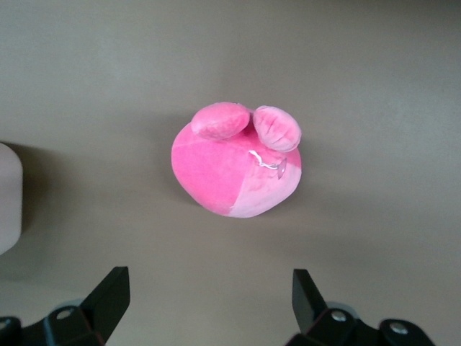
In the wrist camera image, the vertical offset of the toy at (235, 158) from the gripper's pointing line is 5.9 centimeters up.
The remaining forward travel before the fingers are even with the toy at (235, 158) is 16.7 centimeters.
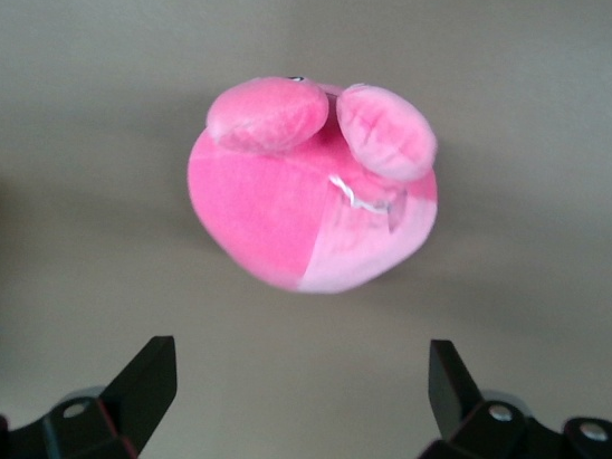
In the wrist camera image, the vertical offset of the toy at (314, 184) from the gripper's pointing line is 5.4 centimeters up.
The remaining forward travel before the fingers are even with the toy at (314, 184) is 8.8 centimeters.
